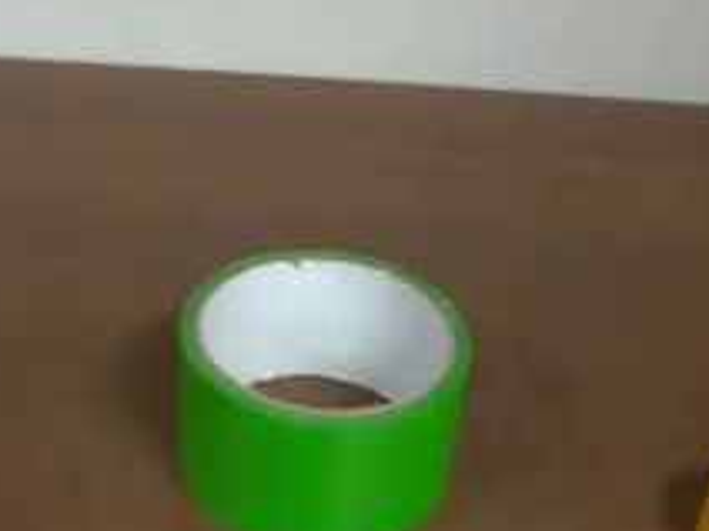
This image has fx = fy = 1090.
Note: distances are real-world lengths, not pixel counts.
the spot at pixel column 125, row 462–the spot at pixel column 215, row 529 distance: 4.0 cm
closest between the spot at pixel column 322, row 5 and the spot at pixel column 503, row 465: the spot at pixel column 503, row 465
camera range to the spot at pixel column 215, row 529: 32.9 cm
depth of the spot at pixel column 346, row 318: 37.6 cm
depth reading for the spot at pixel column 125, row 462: 34.8 cm
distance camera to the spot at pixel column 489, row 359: 41.7 cm
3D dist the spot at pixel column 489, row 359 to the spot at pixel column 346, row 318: 6.9 cm
